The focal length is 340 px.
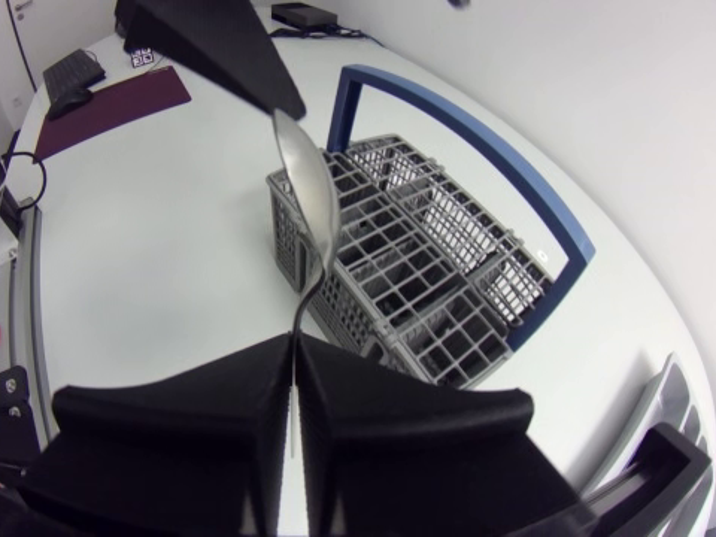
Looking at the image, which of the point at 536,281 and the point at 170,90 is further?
the point at 170,90

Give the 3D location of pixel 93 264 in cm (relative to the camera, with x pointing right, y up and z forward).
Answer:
(-31.2, 0.1, 31.4)

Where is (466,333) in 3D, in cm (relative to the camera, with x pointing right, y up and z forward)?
(7.1, -4.2, 21.1)

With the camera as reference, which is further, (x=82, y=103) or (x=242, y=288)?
(x=82, y=103)

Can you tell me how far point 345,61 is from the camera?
2.341ft

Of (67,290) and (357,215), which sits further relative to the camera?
(67,290)

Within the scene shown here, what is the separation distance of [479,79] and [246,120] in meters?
0.53

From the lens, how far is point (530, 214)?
48.0cm

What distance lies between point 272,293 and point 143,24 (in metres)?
0.28

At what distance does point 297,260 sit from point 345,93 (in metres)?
0.15

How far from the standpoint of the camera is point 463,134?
17.4cm

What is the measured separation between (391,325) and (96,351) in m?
0.29

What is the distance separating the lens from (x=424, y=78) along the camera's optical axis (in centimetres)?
71.5

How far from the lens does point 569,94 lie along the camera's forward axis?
1.646 feet

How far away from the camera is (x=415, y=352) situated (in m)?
0.21

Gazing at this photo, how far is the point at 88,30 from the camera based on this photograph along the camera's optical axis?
3.883 feet

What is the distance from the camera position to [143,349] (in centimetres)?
27.7
